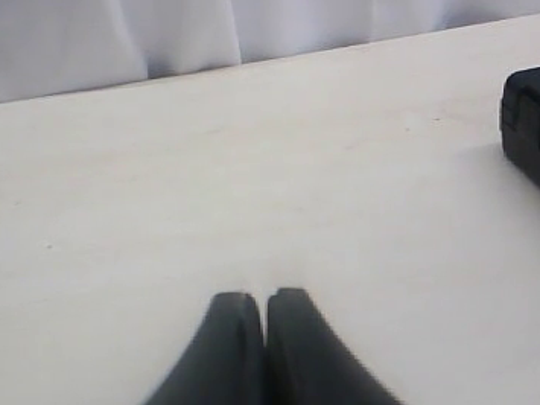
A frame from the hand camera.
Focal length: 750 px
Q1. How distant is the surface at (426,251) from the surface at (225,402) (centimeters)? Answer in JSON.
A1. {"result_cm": 36.4}

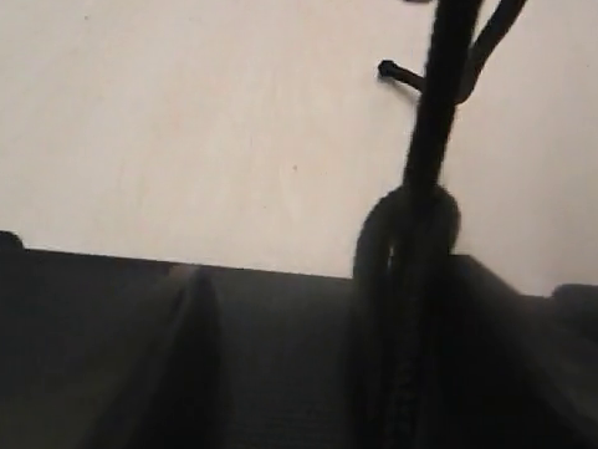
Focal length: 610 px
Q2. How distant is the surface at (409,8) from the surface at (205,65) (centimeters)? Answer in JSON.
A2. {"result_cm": 14.6}

